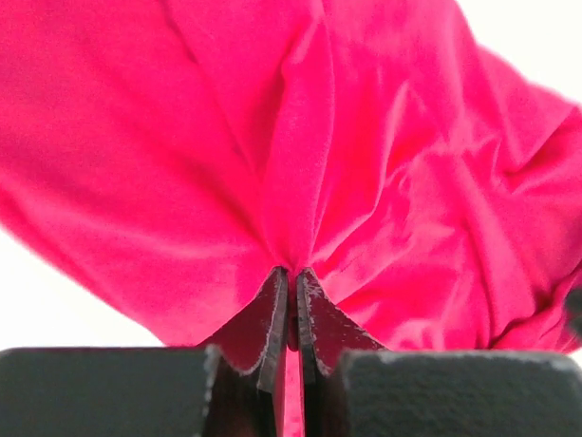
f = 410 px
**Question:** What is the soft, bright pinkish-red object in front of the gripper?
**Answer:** Cloth

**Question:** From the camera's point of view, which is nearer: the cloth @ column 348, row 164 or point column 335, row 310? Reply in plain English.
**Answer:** Of the cloth @ column 348, row 164 and point column 335, row 310, the shallower in depth is point column 335, row 310.

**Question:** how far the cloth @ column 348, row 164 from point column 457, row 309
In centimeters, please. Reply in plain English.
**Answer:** The vector from the cloth @ column 348, row 164 to point column 457, row 309 has a length of 14.1 cm.

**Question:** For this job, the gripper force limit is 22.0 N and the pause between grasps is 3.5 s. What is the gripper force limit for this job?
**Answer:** The gripper force limit is 22.0 N.

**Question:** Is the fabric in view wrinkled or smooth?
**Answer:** Wrinkled

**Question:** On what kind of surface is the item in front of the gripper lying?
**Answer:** On a white surface

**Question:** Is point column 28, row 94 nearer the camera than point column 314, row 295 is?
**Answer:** No

